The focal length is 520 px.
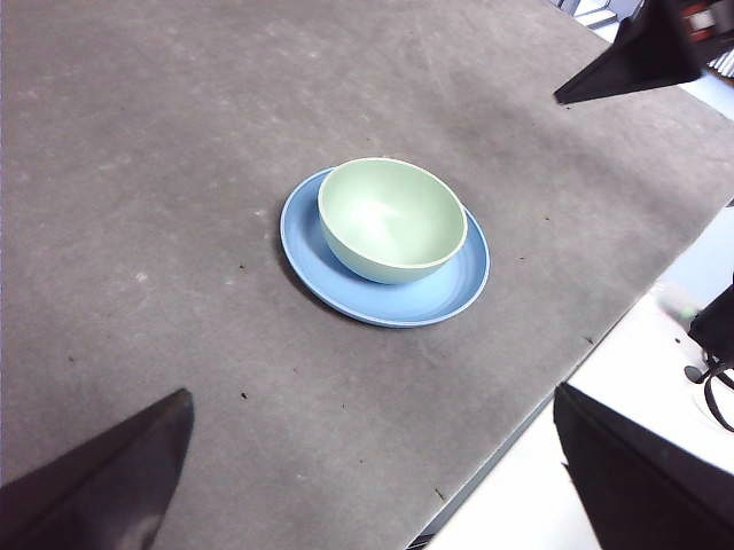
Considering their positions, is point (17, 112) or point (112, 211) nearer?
point (112, 211)

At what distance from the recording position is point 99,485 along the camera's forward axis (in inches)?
3.44

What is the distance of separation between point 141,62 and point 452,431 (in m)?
0.534

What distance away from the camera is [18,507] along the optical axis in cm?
7.5

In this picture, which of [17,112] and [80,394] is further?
[17,112]

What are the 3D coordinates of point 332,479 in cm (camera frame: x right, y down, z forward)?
(-3.0, 14.2, 36.3)

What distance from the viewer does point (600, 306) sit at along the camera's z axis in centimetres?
52.4

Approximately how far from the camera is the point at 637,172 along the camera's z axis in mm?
691

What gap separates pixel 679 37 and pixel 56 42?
24.61 inches

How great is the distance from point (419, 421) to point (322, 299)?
124 millimetres

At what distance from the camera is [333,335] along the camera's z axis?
0.434 metres

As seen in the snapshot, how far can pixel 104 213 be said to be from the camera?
0.460 meters

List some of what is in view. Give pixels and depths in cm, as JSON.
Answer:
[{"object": "bowl", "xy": [392, 218], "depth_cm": 51.8}, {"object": "plate", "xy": [453, 287], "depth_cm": 48.4}]

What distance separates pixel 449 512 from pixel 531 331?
18.9cm

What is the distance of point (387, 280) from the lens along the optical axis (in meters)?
0.452

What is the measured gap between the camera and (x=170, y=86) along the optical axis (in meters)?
0.591

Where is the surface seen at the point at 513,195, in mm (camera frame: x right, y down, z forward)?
(160, -93, 606)

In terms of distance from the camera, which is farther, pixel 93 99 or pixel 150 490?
pixel 93 99
